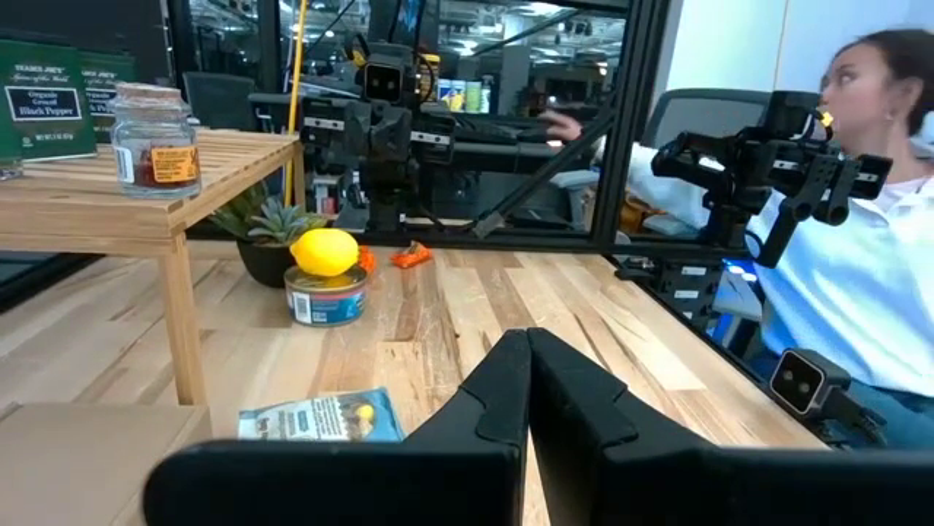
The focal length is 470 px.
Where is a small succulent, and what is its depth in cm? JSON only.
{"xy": [283, 221], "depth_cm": 53.7}
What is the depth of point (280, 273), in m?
0.551
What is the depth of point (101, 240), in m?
0.261
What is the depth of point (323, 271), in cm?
49.5
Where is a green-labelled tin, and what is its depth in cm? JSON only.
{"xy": [44, 104], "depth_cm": 33.1}
